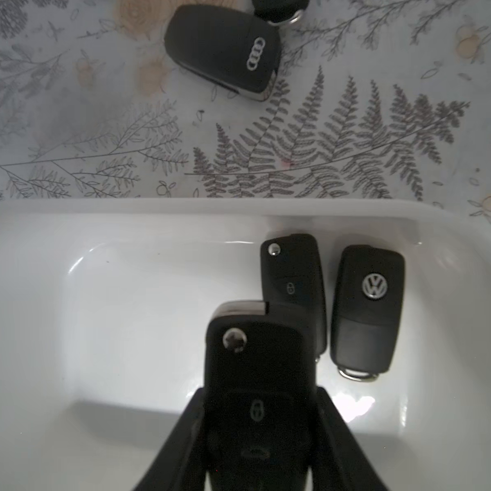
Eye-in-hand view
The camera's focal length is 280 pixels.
### If the two were slid sideways, each keeping its distance from the camera, until they overlapped in the picture, which of the black car key at (255, 373) or the button fob at (292, 281) would be partly hidden? Answer in JSON.
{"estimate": "the button fob"}

### After a left-right flip of the image, is the black car key at (255, 373) to the left or right of the badge fob at (368, 307)? Answer in JSON.
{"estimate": "right"}

### Facing the camera, which way do I nudge the button fob at (292, 281) so it gets nearer the badge fob at (368, 307), my left or right? Answer in JSON.
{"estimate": "left"}

### If a background remover erased everything farther away than the nearer of the black car key at (255, 373) and the button fob at (292, 281), would the black car key at (255, 373) be erased? Answer in JSON.
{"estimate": "no"}

